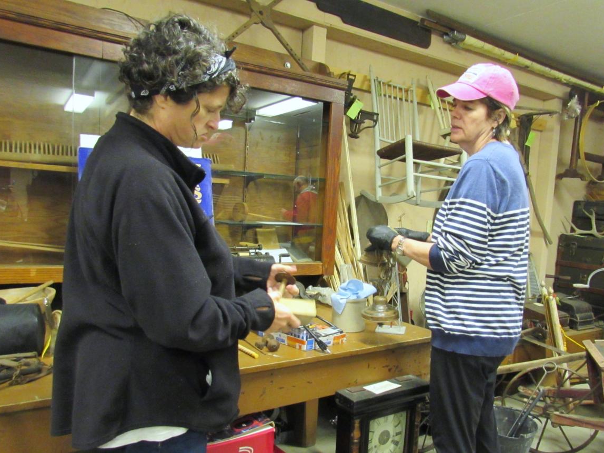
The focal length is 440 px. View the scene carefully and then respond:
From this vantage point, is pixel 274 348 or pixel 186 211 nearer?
pixel 186 211

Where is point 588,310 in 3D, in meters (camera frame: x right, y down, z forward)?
(2.17, 0.63, 3.28)

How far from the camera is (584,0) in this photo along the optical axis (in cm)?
257

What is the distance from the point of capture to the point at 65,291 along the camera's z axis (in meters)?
0.82

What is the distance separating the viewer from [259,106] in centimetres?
220

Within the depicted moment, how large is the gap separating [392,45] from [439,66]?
54 centimetres

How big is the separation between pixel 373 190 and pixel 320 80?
1092mm

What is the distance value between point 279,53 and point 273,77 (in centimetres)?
26

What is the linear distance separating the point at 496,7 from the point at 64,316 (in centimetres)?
294

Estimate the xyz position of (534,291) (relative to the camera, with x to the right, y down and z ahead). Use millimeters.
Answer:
(1855, 521, 3458)

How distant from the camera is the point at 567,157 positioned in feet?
13.5

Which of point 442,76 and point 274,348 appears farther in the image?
point 442,76

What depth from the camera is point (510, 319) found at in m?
1.36

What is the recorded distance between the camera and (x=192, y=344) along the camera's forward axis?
743mm

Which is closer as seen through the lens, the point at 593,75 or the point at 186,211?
the point at 186,211

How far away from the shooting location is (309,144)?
7.69 ft

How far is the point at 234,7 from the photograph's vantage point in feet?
7.66

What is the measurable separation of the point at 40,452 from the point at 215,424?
695 mm

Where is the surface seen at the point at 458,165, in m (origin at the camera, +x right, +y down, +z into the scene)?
(0.97, -0.38, 2.68)

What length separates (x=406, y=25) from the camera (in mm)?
2827

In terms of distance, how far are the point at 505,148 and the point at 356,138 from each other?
1.42m

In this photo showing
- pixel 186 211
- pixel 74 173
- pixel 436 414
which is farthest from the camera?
pixel 74 173

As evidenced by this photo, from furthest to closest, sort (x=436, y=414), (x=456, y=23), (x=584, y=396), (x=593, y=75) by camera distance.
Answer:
(x=593, y=75) → (x=456, y=23) → (x=584, y=396) → (x=436, y=414)
